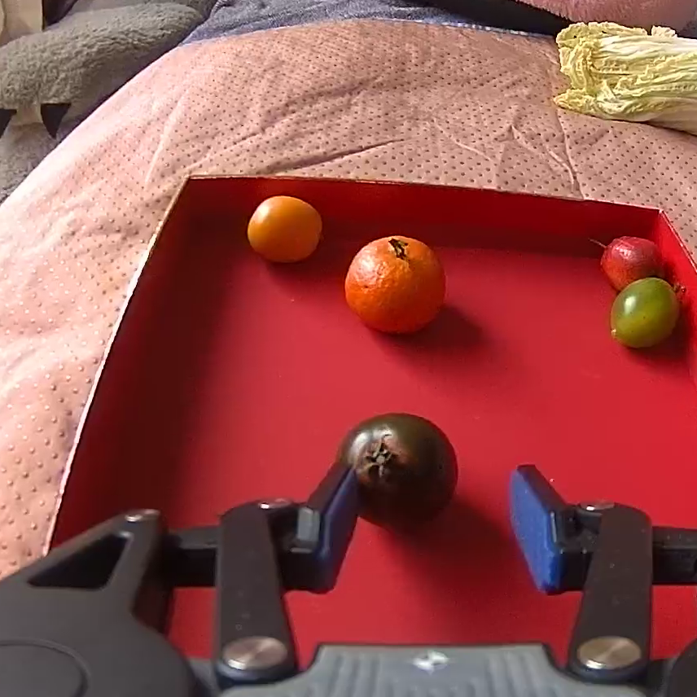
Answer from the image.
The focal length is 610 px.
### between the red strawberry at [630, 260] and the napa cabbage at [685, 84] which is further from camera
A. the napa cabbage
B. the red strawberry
A

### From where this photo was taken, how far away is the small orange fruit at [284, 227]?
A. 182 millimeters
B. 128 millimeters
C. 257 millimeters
C

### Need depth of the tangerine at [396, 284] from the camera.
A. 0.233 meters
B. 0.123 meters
A

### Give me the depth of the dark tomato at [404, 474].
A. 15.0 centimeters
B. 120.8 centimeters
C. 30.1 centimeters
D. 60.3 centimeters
A

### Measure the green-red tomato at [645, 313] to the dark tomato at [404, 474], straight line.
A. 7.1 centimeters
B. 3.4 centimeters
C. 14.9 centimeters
C

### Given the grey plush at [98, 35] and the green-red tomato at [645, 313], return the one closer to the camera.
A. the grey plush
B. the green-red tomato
B

